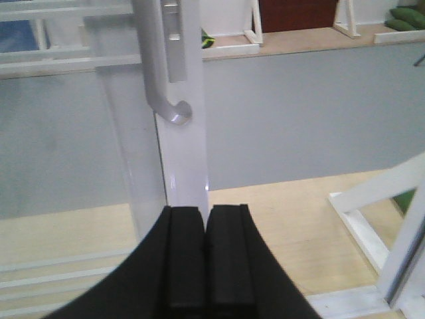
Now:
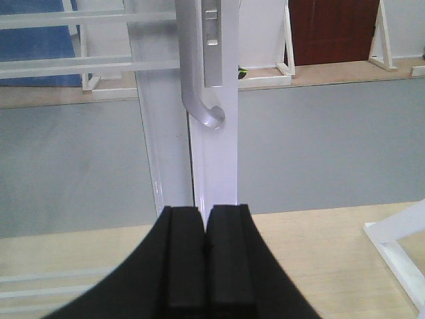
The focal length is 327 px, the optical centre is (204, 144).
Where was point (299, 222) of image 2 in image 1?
[268, 195]
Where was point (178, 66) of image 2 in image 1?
[139, 62]
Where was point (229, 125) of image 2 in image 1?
[196, 119]
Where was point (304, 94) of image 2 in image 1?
[272, 63]
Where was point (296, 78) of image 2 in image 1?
[264, 47]
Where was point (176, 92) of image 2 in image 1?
[140, 88]
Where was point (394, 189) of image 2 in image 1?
[356, 158]
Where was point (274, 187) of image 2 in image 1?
[244, 160]
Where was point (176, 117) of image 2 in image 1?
[141, 113]
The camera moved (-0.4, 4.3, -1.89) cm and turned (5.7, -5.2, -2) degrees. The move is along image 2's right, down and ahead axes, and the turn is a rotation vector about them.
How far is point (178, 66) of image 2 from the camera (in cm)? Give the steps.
Same point in image 1: (139, 62)
Lens distortion: small
Corrected for the turn = (139, 62) rotated by (-5.7, 5.2, 2) degrees = (173, 95)
Parallax in y = 95 - 66 = 29 px
Pixels from centre = 95 - 144 = -49 px
Depth = (focal length × move down - pixels from centre × move ahead) / parallax = (327 × 4.3 - (-49) × (-1.89)) / 29 = (1406.1 - 92.61) / 29 = 1313.49 / 29 = 45.3 cm
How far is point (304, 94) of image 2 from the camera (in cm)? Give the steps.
Same point in image 1: (272, 63)
Lens distortion: small
Corrected for the turn = (272, 63) rotated by (-5.7, 5.2, 2) degrees = (304, 98)
Parallax in y = 98 - 94 = 4 px, too small to triangulate
Depth by eye ≈ 264.1 cm
